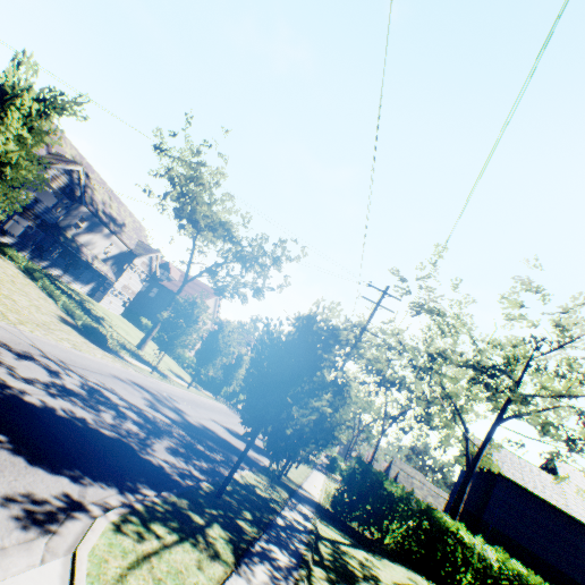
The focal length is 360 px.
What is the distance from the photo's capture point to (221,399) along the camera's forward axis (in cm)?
4348

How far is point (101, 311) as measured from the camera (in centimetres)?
3435

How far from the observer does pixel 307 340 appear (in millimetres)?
11033

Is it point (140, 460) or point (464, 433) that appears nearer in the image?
point (140, 460)

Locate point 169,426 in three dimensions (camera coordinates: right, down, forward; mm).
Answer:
(-4951, 5352, 14195)

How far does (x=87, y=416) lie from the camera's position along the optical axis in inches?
368

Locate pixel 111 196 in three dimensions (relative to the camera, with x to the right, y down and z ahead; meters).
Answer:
(-20.66, -10.87, 39.60)

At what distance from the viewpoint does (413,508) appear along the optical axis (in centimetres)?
1875

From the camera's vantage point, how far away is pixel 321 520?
1633cm

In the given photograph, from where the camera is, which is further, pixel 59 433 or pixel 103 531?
pixel 59 433

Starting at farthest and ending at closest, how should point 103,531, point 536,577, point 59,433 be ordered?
point 536,577 → point 59,433 → point 103,531

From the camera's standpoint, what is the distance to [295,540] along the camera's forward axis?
10.9 meters

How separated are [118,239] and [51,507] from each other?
37788 mm

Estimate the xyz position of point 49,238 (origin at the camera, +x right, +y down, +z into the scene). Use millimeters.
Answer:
(-21991, -4838, 31032)

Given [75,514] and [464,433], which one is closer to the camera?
[75,514]

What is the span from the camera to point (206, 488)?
9978mm

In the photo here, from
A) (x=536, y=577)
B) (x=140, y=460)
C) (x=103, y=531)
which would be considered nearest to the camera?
(x=103, y=531)

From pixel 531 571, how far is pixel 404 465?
2220 inches

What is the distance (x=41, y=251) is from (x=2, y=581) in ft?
113

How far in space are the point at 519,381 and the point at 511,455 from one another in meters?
15.4

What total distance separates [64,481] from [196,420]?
14.3m

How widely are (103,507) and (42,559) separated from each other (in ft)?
6.43

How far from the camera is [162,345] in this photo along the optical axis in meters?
24.1
